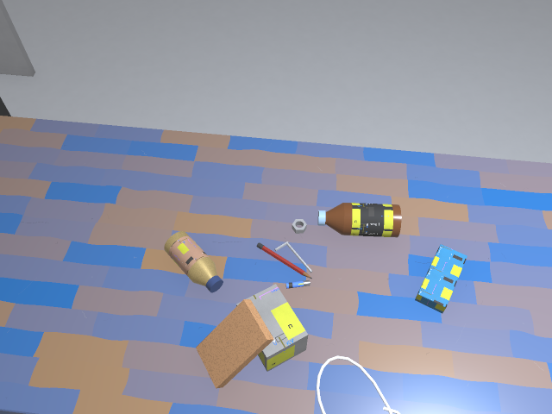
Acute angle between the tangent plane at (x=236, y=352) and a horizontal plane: 42 degrees
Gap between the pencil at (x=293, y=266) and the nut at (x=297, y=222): 0.06 metres
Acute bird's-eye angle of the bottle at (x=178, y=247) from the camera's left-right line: 48 degrees
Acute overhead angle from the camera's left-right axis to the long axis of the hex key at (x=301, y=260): 55 degrees
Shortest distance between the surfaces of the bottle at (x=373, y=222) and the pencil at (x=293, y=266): 0.09 metres
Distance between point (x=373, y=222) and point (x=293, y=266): 0.17 metres
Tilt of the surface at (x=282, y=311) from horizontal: 0 degrees
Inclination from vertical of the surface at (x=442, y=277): 90 degrees
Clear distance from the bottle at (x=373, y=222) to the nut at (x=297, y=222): 0.02 metres
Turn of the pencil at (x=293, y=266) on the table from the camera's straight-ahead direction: 54 degrees
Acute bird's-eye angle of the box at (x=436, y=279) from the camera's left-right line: 60 degrees
